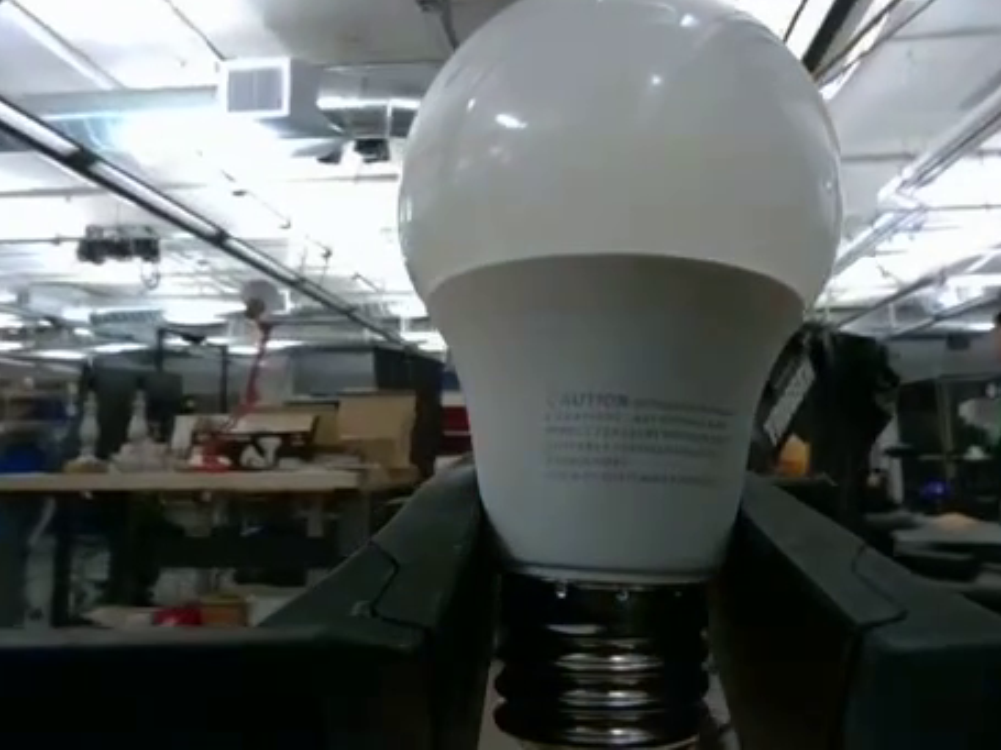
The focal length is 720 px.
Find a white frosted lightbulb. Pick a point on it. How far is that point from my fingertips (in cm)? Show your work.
Where the fingertips would meet: pixel (596, 485), depth ≈ 11.0 cm
White frosted lightbulb: pixel (623, 199), depth ≈ 7.7 cm
Ahead = object depth - fingertip depth = 7.7 - 11.0 = -3.3 cm
Right of the fingertips ≈ 0.0 cm
Down from the fingertips ≈ -3.6 cm
Distance = sqrt(ahead^2 + right^2 + down^2) = sqrt((-3.3)^2 + 0.0^2 + (-3.6)^2) = 4.9 cm
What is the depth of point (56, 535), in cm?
264.6
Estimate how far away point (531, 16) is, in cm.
8.5
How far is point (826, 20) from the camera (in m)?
2.86
